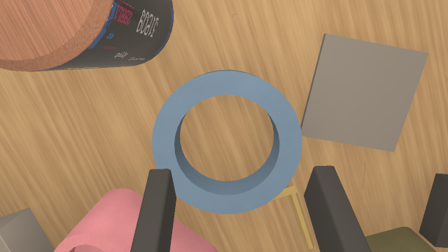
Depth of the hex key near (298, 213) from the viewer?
22.3 cm.
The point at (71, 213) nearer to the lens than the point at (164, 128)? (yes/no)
No.
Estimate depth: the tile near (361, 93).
20.0 cm.
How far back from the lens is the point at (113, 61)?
13.5 cm.
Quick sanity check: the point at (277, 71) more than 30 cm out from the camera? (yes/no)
No.
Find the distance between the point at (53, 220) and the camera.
23.2 cm.
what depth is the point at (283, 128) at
18.6 cm.
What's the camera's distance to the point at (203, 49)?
19.7 cm.
